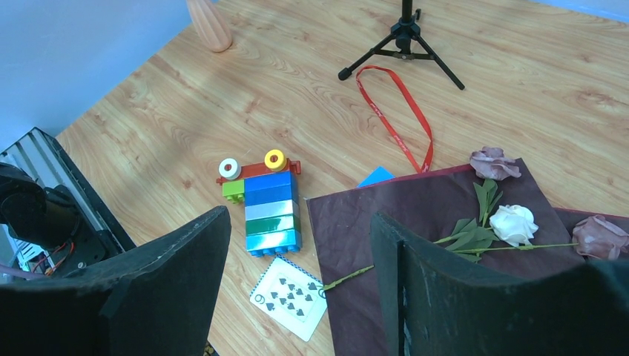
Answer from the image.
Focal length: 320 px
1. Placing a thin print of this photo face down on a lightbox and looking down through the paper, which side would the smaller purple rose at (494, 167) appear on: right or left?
left
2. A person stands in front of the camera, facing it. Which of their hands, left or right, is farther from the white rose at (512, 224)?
right
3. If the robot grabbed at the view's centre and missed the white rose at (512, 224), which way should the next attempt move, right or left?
right
